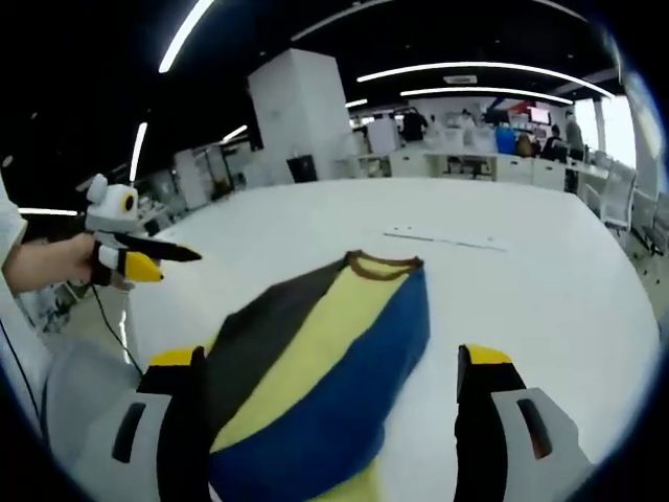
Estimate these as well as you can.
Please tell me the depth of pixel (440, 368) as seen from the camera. Approximately 0.200 metres
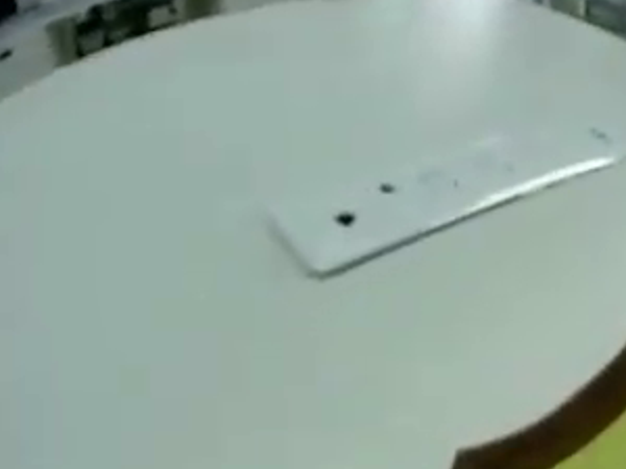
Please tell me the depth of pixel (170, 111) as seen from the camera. Approximately 0.364 metres
